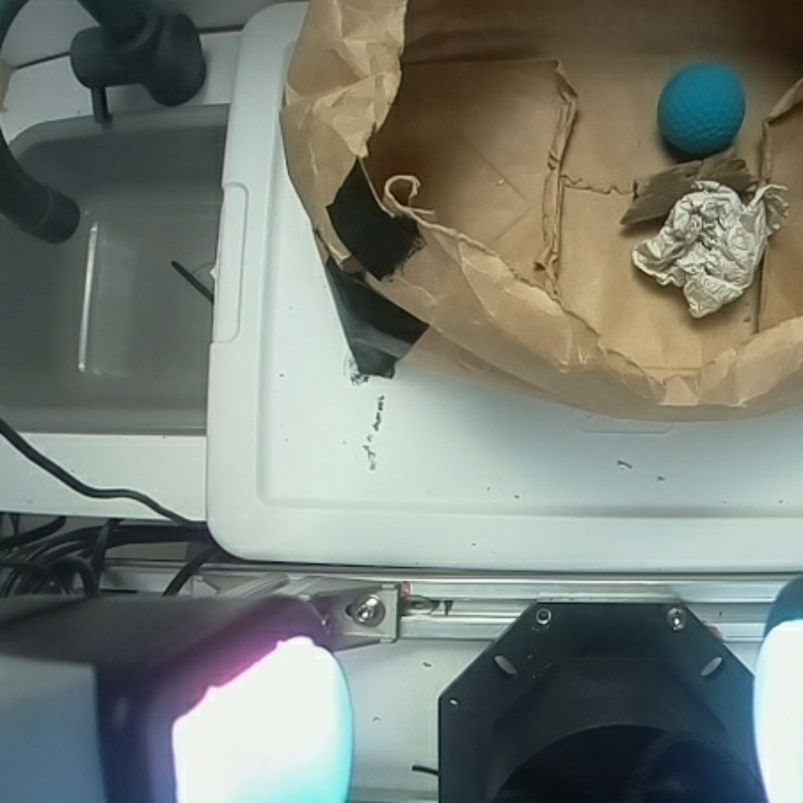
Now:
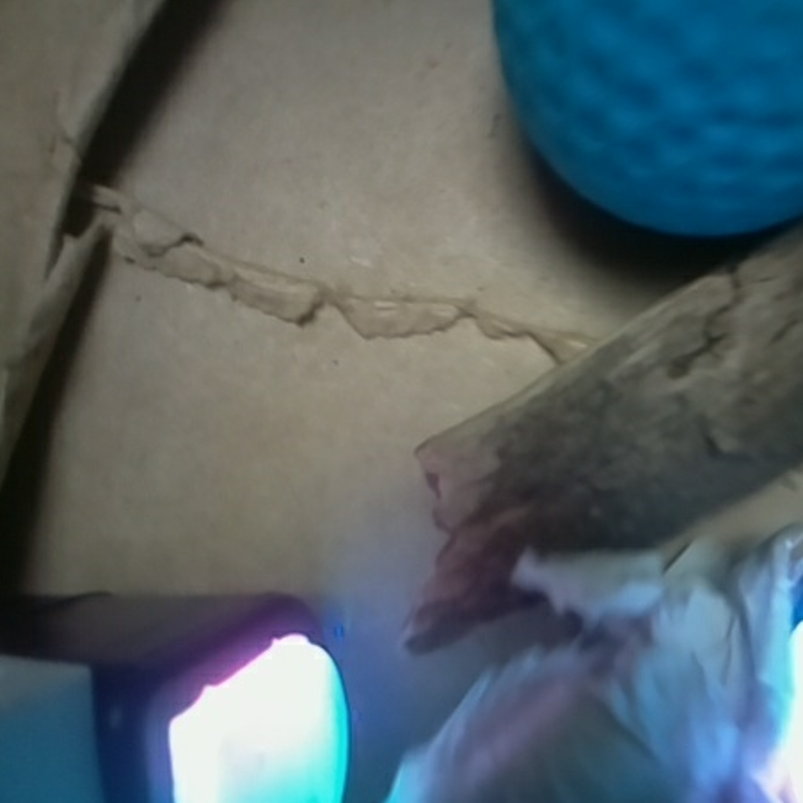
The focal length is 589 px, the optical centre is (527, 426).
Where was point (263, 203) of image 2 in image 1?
[593, 170]
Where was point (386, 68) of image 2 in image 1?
[612, 135]
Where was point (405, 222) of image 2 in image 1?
[624, 168]
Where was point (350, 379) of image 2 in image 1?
[620, 202]
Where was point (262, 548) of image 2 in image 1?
[609, 240]
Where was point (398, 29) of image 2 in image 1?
[612, 126]
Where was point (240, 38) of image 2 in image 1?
[578, 135]
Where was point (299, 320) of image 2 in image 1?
[606, 193]
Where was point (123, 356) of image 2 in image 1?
[571, 207]
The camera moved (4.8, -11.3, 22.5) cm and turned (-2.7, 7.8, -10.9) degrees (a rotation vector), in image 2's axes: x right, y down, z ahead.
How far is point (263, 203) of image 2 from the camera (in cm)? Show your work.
In image 1: (593, 170)
Lens distortion: small
Corrected for the turn = (593, 170) rotated by (2.7, -7.8, 10.9) degrees = (564, 149)
Shift in x = 564 - 263 = 301 px
Pixels from centre = 564 - 527 = 37 px
Depth = (focal length * move right - pixels from centre * move ahead) / shift = (589 * 4.8 - 37 * 22.5) / 301 = (2827.2 - 832.5) / 301 = 1994.7 / 301 = 6.6 cm
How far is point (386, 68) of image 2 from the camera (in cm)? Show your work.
In image 1: (612, 135)
Lens distortion: too large to triangulate
Depth by eye ≈ 6.5 cm
